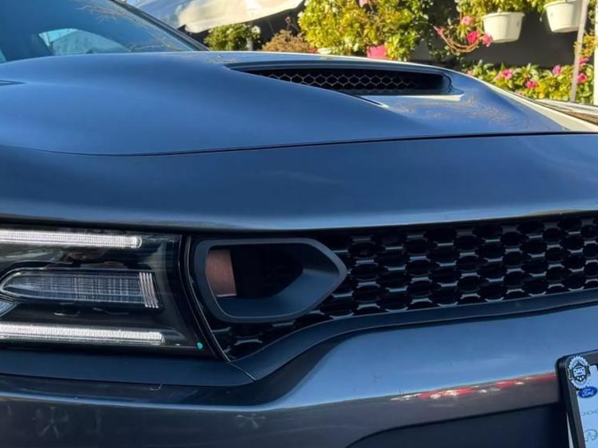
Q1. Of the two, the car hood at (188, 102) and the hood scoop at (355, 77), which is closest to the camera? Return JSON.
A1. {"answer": "car hood"}

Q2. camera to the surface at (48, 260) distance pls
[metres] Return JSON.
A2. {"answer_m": 2.45}

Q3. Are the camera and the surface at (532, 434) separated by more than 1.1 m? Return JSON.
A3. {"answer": true}

